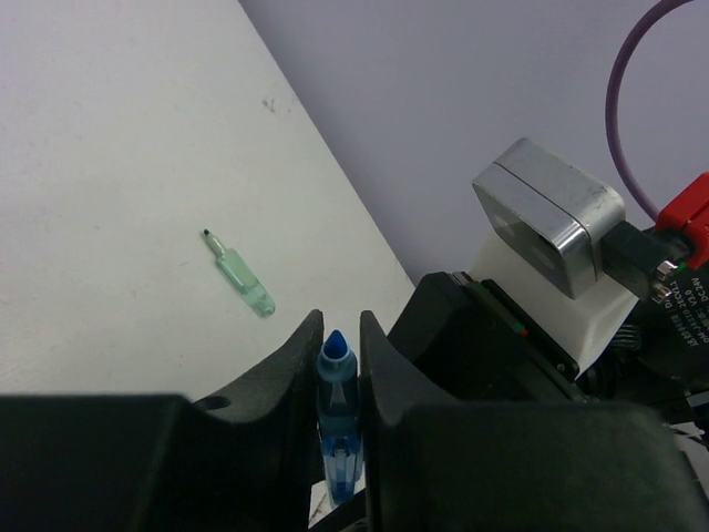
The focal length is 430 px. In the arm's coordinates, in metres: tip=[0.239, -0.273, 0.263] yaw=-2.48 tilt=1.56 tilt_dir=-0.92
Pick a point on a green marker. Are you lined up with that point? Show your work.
Green marker: pixel (229, 263)
Spot straight below the gripper: (56, 480)
Gap right in the picture ≈ 0.071 m
Gap up in the picture ≈ 0.226 m
Picture right, in the arm's axes = (cos(yaw), sin(yaw)) = (cos(-2.48), sin(-2.48)) = (-0.789, -0.614)
Picture up, in the arm's axes = (-sin(yaw), cos(yaw)) = (0.614, -0.789)
Move = gap right × picture right + gap up × picture up = 0.071 × (-0.789, -0.614) + 0.226 × (0.614, -0.789) = (0.083, -0.222) m
Goal = tip + move = (0.239, -0.273) + (0.083, -0.222) = (0.322, -0.495) m
Length of the move = √(0.083² + (-0.222)²) = 0.237 m
Lined up (within 0.02 m)? 0.237 ≥ 0.02, so no
